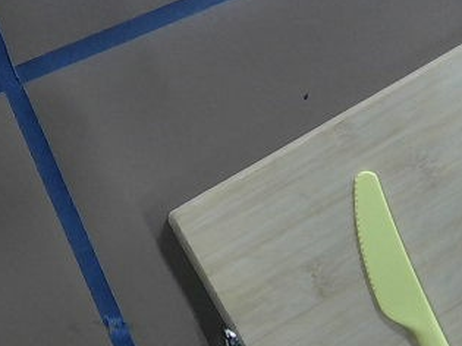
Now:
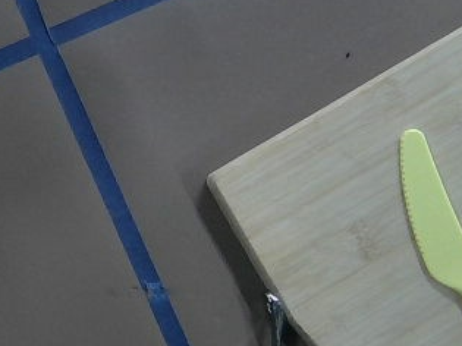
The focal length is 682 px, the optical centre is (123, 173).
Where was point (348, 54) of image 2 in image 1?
[306, 97]
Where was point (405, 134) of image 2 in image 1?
[359, 175]
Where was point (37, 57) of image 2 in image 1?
[3, 94]
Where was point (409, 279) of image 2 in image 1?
[362, 316]
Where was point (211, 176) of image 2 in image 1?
[173, 214]
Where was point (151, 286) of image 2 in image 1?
[112, 321]
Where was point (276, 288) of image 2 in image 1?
[234, 324]
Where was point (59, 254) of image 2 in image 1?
[22, 290]
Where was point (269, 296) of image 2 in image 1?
[227, 332]
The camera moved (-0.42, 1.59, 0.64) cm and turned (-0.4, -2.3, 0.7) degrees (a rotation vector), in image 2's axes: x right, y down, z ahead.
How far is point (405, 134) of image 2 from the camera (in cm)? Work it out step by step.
In image 1: (359, 175)
Lens distortion: small
Without the rotation = (359, 175) rotated by (0.4, 2.3, -0.7) degrees = (390, 167)
Parallax in y = 167 - 134 = 33 px
Pixels from centre = 167 - 173 = -6 px
Depth = (focal length * move down - pixels from centre * move ahead) / parallax = (682 * 1.59 - (-6) * 0.64) / 33 = (1084.38 - (-3.84)) / 33 = 1088.22 / 33 = 33.0 cm
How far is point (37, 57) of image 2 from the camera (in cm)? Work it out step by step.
In image 1: (3, 94)
Lens distortion: small
Without the rotation = (3, 94) rotated by (0.4, 2.3, -0.7) degrees = (30, 91)
Parallax in y = 91 - 57 = 34 px
Pixels from centre = 91 - 173 = -82 px
Depth = (focal length * move down - pixels from centre * move ahead) / parallax = (682 * 1.59 - (-82) * 0.64) / 34 = (1084.38 - (-52.48)) / 34 = 1136.86 / 34 = 33.4 cm
